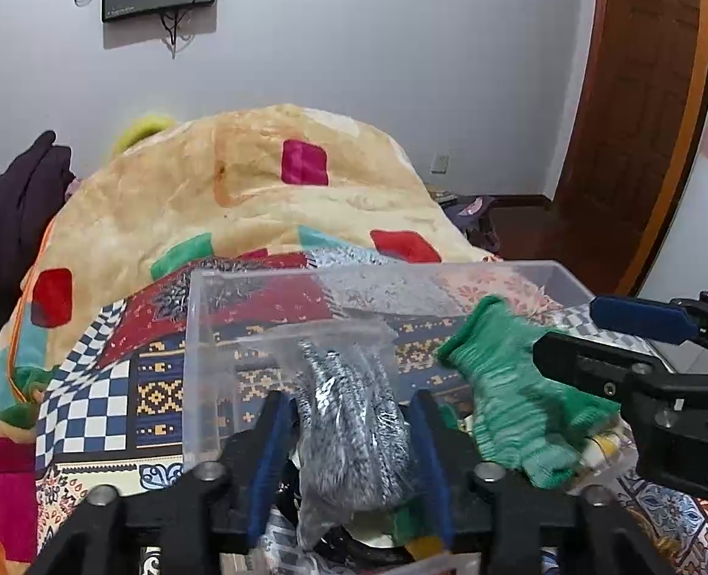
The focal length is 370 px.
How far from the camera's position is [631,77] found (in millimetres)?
1292

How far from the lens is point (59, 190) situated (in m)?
0.547

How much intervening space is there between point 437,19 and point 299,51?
619 millimetres

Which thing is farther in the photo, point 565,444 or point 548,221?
point 548,221

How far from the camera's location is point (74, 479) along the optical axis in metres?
0.143

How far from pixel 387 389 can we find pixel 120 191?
601 mm

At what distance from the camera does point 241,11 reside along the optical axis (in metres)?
1.021

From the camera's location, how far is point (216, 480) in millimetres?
70

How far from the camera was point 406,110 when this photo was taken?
4.958ft

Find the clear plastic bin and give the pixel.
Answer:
(205, 340)

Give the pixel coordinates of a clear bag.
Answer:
[351,431]

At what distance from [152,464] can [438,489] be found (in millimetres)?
167

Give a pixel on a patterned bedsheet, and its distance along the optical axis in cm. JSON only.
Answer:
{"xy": [108, 401], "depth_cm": 19.1}

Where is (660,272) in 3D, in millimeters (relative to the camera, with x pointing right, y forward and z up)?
(1066, 975, 69)

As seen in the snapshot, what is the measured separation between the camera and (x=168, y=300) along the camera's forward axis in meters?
0.310

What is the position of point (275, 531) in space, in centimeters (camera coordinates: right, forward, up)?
(-3.8, 15.0, -11.7)

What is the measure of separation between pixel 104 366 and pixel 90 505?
0.229m

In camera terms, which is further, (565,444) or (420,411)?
(565,444)

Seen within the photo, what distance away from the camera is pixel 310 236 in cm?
43.6

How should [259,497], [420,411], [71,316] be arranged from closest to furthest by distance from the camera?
[259,497] < [420,411] < [71,316]
